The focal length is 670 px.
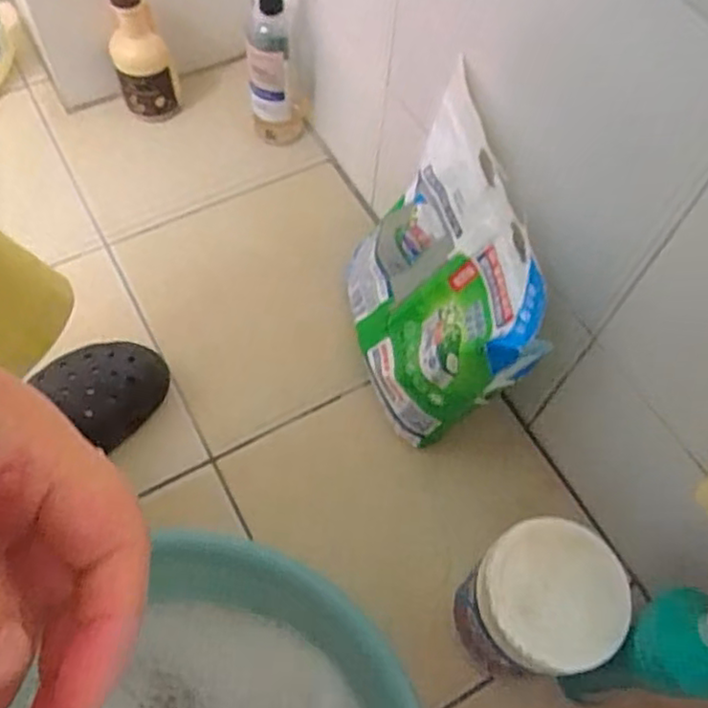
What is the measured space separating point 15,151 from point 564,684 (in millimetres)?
879

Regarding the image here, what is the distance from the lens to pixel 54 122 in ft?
3.01

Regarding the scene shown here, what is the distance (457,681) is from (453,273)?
36.3cm

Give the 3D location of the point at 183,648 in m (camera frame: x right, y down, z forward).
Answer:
(-0.142, 0.244, 0.558)

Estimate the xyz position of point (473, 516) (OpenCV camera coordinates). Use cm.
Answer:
(11.6, 15.8, 65.5)

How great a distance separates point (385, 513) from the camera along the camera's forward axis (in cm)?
67.1

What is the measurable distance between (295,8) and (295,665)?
70.9 centimetres

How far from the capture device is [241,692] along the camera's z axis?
0.54 m

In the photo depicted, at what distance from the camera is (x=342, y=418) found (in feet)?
2.34

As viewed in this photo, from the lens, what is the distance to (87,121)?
3.055 ft

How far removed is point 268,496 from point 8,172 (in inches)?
21.44

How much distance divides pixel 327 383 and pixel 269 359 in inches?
3.06

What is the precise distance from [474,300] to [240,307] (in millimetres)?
334

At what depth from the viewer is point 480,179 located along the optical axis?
556 millimetres

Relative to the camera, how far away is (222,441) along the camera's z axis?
0.70 meters

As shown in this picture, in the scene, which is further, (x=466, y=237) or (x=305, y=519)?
(x=305, y=519)

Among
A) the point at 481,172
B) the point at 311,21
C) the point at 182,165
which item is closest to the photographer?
the point at 481,172

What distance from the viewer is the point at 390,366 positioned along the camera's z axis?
26.11 inches

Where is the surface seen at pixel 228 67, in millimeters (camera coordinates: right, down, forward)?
(-169, -385, 904)

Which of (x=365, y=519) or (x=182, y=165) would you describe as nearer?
(x=365, y=519)

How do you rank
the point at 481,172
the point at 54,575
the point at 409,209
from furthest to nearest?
the point at 409,209 > the point at 481,172 > the point at 54,575

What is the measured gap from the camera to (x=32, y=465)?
164 mm

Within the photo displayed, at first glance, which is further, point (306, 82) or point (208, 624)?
point (306, 82)
